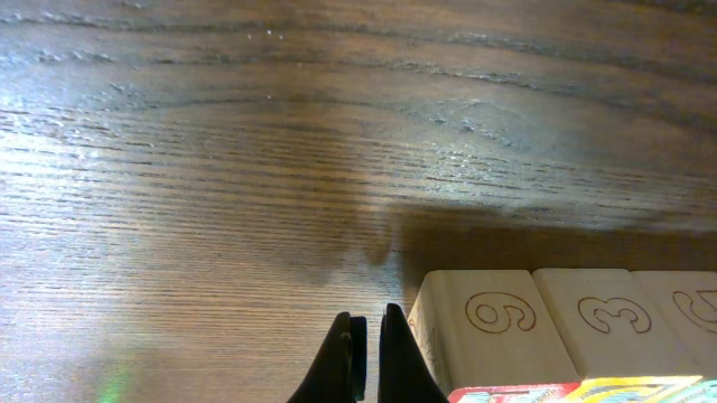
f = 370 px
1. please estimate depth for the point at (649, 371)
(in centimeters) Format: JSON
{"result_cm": 8.4}
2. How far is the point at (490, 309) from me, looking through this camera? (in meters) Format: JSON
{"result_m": 0.092}
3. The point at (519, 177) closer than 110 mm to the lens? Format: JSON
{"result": true}
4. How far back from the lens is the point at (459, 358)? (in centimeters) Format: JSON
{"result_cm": 8.4}
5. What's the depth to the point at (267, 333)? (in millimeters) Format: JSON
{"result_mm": 117}
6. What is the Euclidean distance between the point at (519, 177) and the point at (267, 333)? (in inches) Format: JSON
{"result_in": 3.5}
